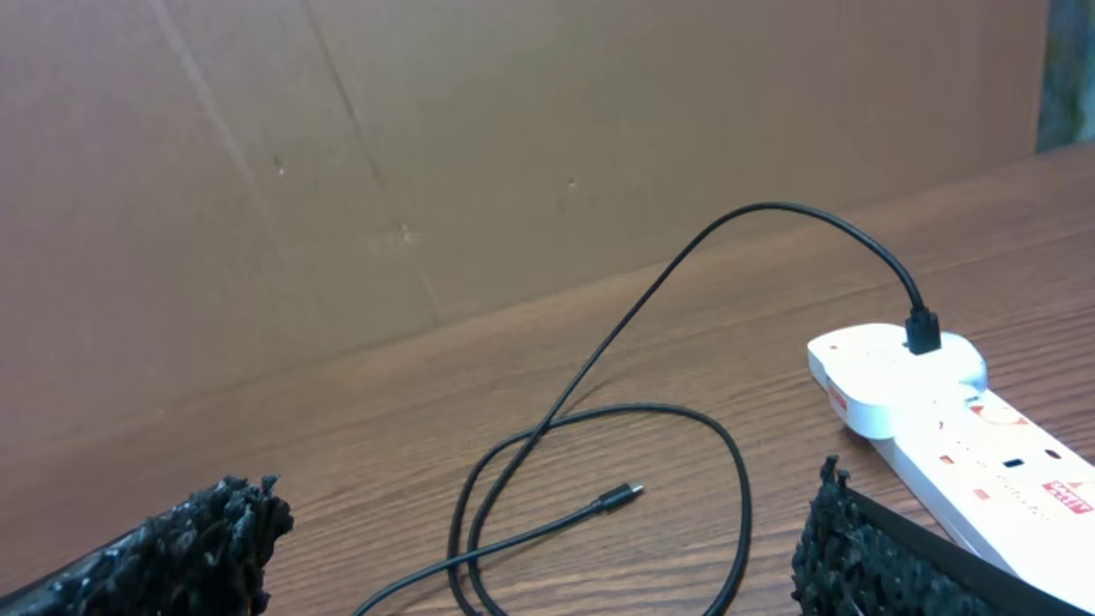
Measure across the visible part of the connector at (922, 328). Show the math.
Real span ≈ 2.3 cm
Opposite edges: (920, 310), (925, 353)
Span in pixels = sqrt((925 - 920)^2 + (353 - 310)^2) = 43 px
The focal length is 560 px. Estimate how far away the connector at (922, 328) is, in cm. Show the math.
Depth = focal length * real span / span in pixels = 560 * 2.3 / 43 = 30.0 cm
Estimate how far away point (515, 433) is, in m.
0.428
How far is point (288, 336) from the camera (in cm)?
67.8
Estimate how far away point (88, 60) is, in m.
0.550
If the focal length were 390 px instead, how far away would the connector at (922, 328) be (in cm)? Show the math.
Depth = focal length * real span / span in pixels = 390 * 2.3 / 43 = 20.9 cm
